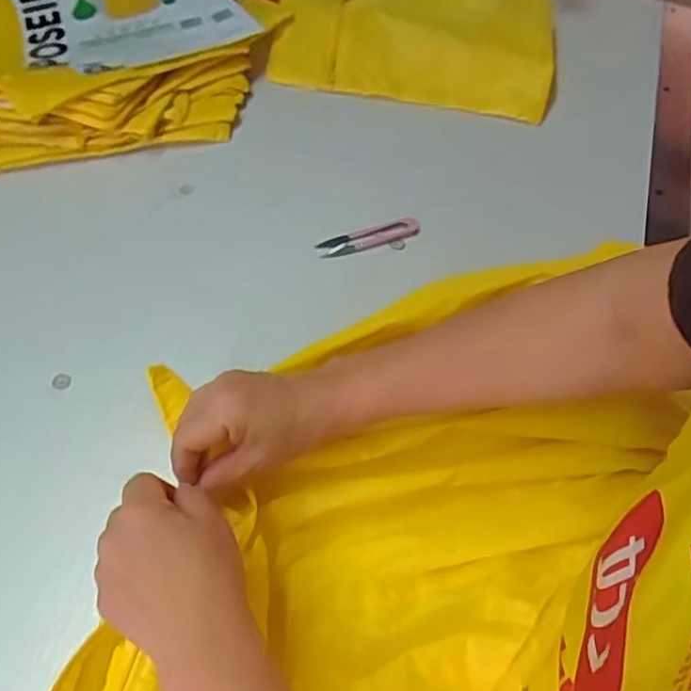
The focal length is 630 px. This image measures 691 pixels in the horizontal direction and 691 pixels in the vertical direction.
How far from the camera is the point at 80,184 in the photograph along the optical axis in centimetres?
64.8

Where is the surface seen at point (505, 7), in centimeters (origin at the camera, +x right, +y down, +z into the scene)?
(19.7, -40.7, 79.8)

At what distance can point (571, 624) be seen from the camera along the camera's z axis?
13.41 inches

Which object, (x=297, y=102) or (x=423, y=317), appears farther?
(x=297, y=102)

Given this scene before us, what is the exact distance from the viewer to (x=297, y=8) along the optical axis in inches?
31.04

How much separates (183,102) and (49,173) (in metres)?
0.160

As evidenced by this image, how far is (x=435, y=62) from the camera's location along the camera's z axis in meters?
0.760

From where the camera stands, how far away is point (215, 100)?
725 millimetres

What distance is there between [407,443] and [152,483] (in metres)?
0.179

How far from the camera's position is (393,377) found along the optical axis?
40.2 centimetres

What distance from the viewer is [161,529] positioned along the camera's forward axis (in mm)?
323

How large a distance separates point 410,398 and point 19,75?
54.0 centimetres

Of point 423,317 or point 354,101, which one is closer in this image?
point 423,317

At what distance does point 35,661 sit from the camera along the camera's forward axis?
1.333ft

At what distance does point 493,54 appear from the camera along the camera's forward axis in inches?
29.61

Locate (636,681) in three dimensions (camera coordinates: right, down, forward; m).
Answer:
(0.103, 0.118, 0.209)

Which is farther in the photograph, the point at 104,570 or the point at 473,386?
the point at 473,386

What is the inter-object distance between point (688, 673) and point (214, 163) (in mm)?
646

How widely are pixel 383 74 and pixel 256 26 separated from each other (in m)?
0.156

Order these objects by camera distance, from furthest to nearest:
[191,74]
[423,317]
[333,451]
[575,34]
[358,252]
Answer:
[575,34] > [191,74] > [358,252] > [423,317] > [333,451]

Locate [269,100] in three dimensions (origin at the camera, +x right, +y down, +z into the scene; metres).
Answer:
(-0.083, -0.274, 0.745)

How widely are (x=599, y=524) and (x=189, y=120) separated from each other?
57.2 centimetres

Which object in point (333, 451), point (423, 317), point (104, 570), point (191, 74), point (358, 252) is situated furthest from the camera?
point (191, 74)
